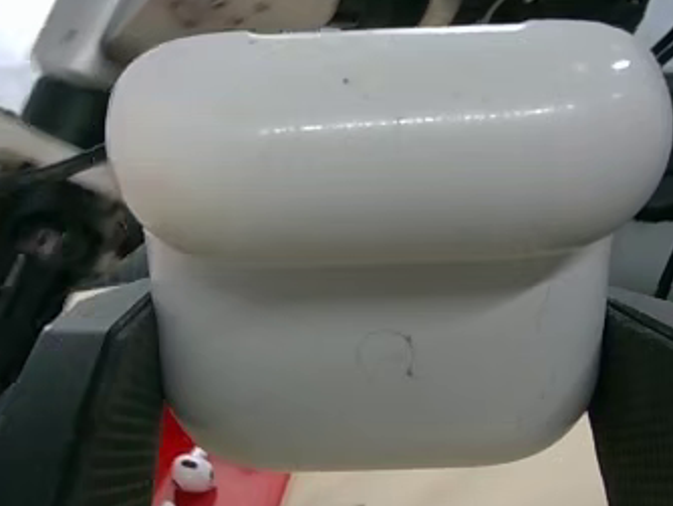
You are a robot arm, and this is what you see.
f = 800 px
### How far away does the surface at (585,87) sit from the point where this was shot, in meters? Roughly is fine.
Roughly 0.08 meters.

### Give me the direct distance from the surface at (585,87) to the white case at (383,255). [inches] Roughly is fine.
Roughly 1 inch.

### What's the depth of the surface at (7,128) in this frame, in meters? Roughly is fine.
Roughly 0.23 meters.

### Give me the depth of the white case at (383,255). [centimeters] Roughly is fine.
Roughly 8 centimeters.

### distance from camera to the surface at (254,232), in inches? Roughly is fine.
Roughly 3 inches.

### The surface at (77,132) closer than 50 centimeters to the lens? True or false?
True.

